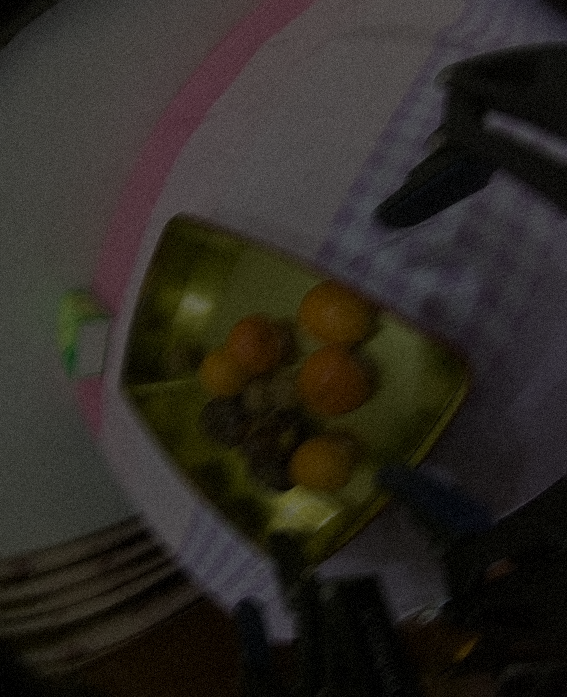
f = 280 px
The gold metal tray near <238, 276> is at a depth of 21.4cm.
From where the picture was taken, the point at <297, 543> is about 11.8cm away.
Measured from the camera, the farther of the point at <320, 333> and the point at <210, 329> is the point at <210, 329>.
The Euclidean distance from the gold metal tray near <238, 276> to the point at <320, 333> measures 10.0cm.
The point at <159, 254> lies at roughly 20.3cm from the camera.
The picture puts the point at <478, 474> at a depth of 12.4cm.
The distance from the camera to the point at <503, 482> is 11.4cm.
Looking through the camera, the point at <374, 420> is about 16.1cm away.
